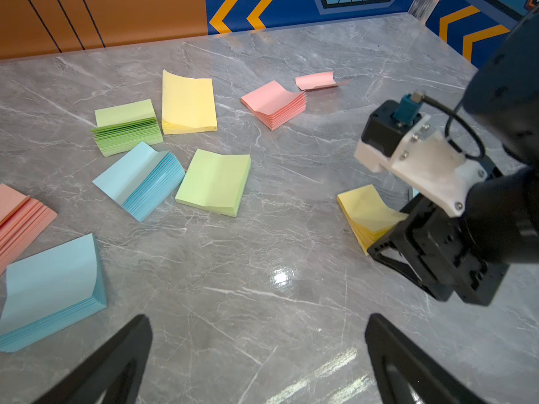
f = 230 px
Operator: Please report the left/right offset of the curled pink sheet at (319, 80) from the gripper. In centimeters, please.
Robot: right: 10.8
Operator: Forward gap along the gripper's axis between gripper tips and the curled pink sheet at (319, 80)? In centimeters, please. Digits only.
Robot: 39.0
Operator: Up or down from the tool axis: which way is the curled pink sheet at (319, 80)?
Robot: up
